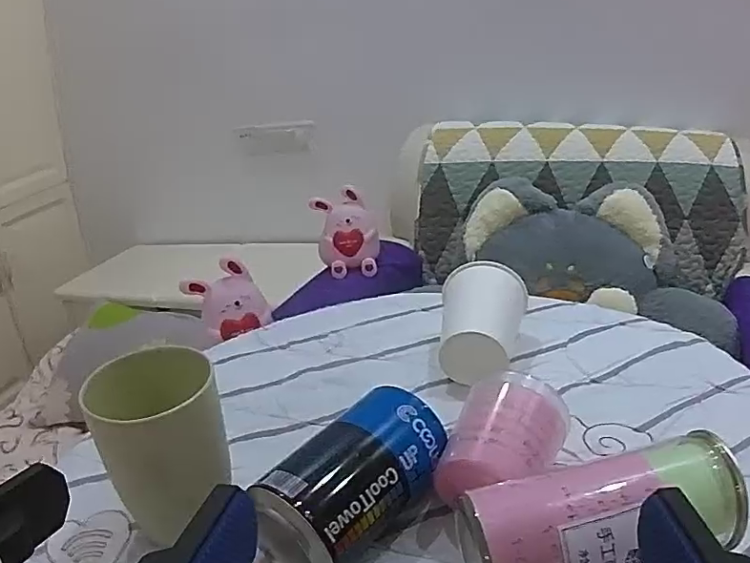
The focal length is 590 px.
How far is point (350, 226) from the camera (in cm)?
104.6
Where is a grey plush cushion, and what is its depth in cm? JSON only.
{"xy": [578, 249], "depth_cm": 98.0}
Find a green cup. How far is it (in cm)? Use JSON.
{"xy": [158, 440], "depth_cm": 26.2}
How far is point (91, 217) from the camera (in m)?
1.830
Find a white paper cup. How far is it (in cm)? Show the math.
Pixel: (481, 320)
Opposite edges: (441, 321), (520, 326)
Size in pixels = √((520 − 441)² + (326 − 321)²) = 79 px
Actual size ≈ 6.0 cm
Distance from the camera = focal length × actual size / size in pixels = 590 × 6.0 / 79 = 44.8 cm
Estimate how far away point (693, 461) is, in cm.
25.5
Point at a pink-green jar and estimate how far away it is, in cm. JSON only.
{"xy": [597, 533], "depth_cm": 23.4}
